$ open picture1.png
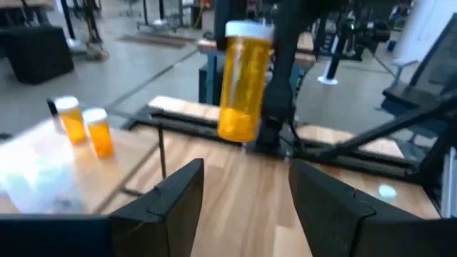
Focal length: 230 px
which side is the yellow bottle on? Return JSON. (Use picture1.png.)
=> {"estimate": "left"}
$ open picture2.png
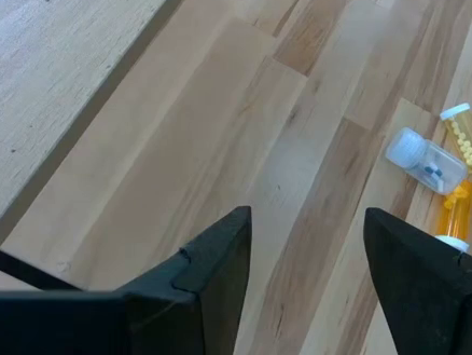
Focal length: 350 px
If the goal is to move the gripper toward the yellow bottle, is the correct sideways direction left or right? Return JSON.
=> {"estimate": "right"}
